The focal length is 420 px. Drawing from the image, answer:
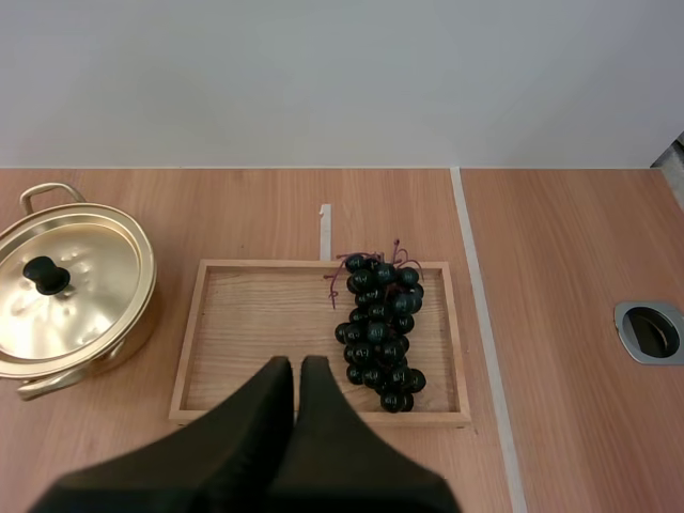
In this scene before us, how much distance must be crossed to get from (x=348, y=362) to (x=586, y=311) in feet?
0.848

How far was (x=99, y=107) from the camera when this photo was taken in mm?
442

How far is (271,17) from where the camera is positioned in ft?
1.175

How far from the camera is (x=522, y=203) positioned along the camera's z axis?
19.77 inches

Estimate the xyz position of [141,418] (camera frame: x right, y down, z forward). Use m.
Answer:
(-0.186, 0.145, 0.376)

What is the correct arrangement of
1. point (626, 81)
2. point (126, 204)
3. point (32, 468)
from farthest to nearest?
1. point (126, 204)
2. point (626, 81)
3. point (32, 468)

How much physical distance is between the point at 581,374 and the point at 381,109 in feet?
1.112

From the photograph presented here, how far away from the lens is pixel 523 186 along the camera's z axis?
20.26 inches

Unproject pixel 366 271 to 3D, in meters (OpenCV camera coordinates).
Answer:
(0.020, 0.010, 0.381)

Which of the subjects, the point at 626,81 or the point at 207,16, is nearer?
the point at 207,16

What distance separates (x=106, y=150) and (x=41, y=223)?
146mm

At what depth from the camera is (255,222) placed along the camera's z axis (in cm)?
48.5

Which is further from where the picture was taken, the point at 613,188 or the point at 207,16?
the point at 613,188

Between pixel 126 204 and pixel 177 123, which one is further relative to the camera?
pixel 126 204

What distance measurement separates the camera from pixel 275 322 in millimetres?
415

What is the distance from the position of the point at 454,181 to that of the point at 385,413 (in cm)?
30.1

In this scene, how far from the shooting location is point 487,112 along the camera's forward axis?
1.490 ft

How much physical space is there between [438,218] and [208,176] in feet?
0.946

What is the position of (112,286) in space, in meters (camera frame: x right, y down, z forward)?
(-0.204, 0.023, 0.362)

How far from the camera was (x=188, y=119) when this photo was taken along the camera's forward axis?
1.501ft

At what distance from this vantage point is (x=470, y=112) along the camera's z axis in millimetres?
454

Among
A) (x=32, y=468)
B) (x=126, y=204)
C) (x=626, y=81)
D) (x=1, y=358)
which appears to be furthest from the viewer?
(x=126, y=204)

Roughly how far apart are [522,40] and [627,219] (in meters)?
0.259
